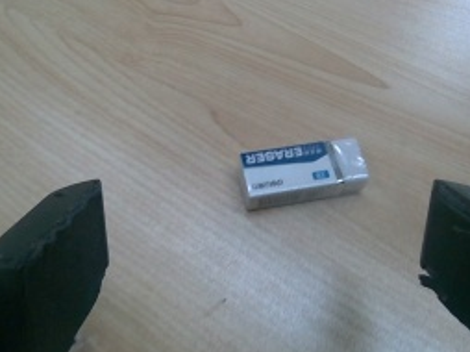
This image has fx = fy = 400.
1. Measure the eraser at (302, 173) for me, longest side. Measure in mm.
Roughly 44 millimetres.
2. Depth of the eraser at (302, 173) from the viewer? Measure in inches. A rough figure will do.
Roughly 5 inches.
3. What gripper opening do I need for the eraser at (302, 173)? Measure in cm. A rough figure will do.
Roughly 2 centimetres.
